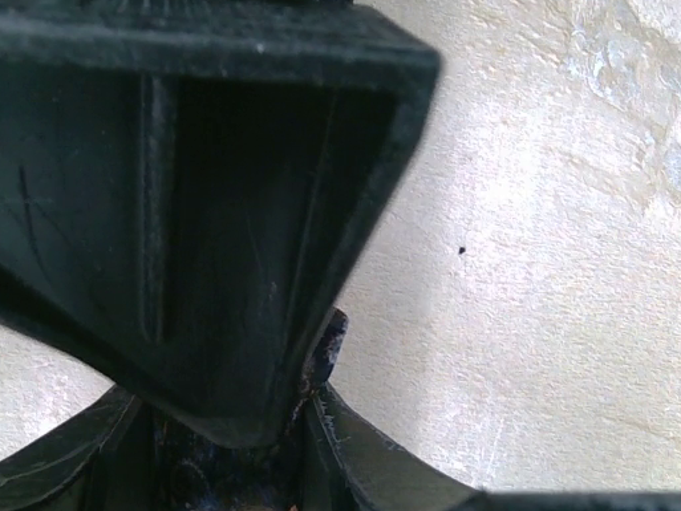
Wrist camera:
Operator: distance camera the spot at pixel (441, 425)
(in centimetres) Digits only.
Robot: 16.3
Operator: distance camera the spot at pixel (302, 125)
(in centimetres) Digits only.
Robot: 6.4
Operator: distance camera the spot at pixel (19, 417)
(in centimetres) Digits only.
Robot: 14.9
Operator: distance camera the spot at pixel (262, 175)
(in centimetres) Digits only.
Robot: 6.9
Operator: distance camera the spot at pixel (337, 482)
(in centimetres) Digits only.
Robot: 7.4
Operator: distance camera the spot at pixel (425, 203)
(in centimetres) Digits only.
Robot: 16.1
